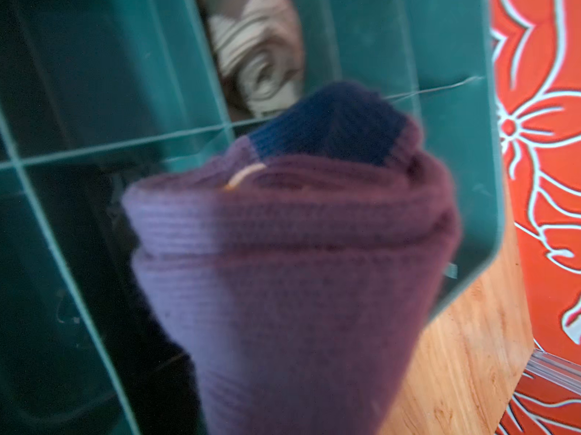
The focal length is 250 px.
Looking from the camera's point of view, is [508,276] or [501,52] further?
[508,276]

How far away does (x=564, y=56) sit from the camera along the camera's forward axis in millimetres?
294

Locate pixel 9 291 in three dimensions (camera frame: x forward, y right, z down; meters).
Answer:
(0.113, -0.128, 0.032)

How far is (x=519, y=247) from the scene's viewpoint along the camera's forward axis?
1.442ft

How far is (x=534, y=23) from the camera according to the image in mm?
297

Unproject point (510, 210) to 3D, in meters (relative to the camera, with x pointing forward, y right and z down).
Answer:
(0.395, 0.356, -0.010)

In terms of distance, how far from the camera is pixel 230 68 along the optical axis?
10.5 cm

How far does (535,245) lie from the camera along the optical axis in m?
0.419

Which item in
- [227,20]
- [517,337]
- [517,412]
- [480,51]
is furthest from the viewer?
[517,412]

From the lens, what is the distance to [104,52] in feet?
0.411

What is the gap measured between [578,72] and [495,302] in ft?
0.988

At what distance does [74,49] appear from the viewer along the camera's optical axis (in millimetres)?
119

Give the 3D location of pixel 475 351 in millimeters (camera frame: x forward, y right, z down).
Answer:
(356, 266, 179)

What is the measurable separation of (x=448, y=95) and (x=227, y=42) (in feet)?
0.490

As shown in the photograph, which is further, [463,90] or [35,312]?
[463,90]

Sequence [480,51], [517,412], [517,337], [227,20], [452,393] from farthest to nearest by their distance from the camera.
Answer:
[517,412] > [517,337] > [452,393] > [480,51] > [227,20]

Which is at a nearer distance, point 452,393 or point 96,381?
point 96,381

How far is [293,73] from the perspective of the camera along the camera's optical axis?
11.9 cm

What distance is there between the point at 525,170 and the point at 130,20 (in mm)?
516

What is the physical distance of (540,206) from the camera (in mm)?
387

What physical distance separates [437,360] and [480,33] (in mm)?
321

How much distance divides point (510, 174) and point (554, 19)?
195mm

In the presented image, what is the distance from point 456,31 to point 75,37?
0.707 ft
